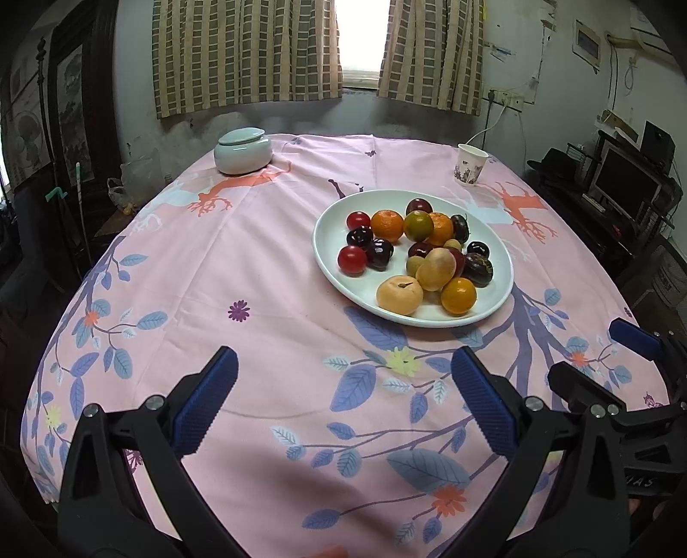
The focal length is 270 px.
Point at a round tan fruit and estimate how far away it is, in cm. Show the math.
Position in the image: (399, 295)
Edge pixels: (378, 288), (422, 300)
Size in the image = sqrt((422 - 378)^2 + (300 - 288)^2) = 46 px
Physical size ≈ 4.4 cm
Distance = focal length * physical size / size in the image = 270 * 4.4 / 46 = 25.8 cm
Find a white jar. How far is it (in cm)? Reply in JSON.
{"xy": [244, 150], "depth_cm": 49.1}
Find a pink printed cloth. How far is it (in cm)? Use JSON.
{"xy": [344, 436], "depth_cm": 17.7}
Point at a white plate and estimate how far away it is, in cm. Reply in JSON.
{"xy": [330, 231], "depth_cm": 33.8}
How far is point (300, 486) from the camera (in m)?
0.143
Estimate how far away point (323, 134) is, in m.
1.129
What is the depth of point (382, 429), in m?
0.181
